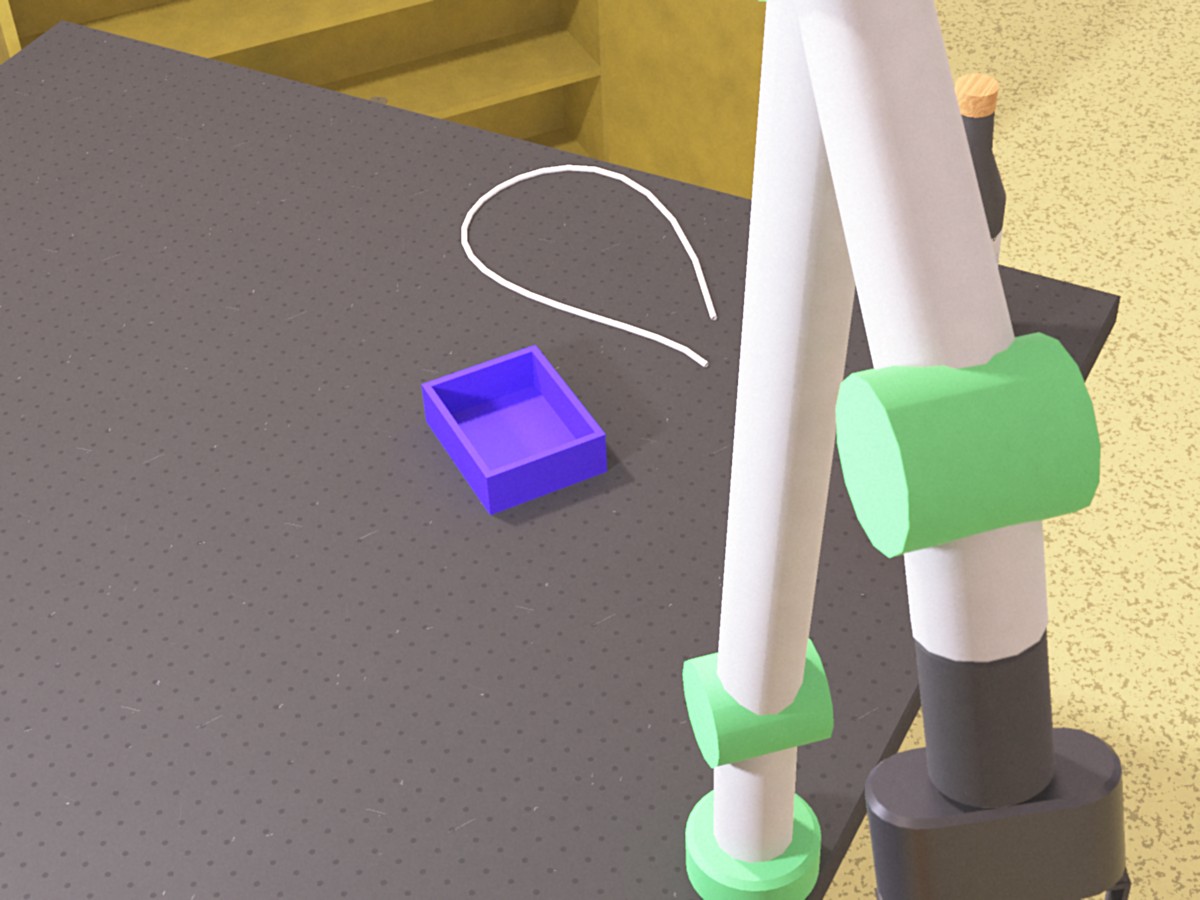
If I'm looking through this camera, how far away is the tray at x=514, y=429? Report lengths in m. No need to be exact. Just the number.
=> 1.4
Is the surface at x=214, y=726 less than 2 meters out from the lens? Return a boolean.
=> true
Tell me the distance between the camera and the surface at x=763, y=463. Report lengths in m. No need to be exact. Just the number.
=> 0.9
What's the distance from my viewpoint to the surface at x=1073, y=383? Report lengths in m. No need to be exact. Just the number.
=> 0.6
